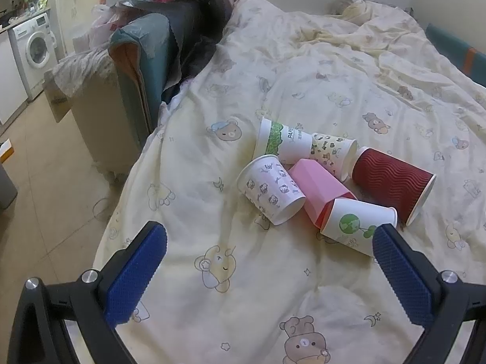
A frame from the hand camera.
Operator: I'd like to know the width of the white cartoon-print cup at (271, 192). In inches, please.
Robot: 2.3
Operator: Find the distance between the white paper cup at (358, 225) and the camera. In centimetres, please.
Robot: 25.8
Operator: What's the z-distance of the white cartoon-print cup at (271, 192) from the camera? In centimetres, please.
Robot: 28.6
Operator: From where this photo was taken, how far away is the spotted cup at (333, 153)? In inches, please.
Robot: 14.0
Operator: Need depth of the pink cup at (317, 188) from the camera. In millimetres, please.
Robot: 302
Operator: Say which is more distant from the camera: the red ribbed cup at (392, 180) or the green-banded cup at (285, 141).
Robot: green-banded cup
